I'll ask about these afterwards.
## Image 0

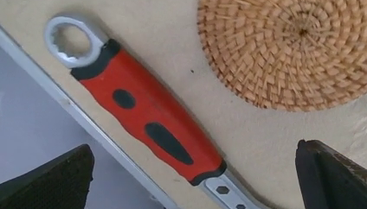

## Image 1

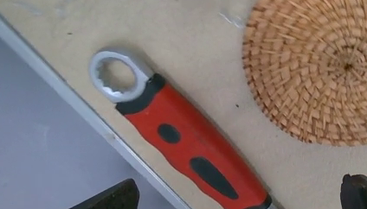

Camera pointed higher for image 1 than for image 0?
Yes
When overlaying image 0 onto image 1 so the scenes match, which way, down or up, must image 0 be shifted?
Down
